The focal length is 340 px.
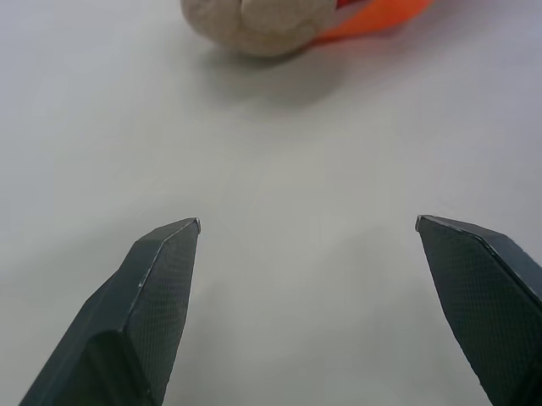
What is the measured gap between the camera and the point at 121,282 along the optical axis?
64mm

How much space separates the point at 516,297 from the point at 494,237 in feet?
0.05

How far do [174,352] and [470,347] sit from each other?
6.7 cm

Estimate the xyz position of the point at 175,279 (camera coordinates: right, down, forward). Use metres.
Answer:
(-0.022, 0.018, 0.078)

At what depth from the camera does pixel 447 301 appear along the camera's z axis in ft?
0.28

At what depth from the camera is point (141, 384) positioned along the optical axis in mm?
61

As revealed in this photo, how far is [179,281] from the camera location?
0.266 feet

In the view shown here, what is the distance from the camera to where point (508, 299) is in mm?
63

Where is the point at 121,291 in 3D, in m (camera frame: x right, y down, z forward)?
(-0.028, 0.016, 0.062)

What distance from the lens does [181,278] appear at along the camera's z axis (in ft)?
0.27

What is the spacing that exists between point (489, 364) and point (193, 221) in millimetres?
79

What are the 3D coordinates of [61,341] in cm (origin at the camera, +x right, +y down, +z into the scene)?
(-3.6, 2.4, 5.7)

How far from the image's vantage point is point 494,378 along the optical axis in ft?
0.22

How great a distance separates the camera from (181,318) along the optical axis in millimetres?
82

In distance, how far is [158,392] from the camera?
67 mm
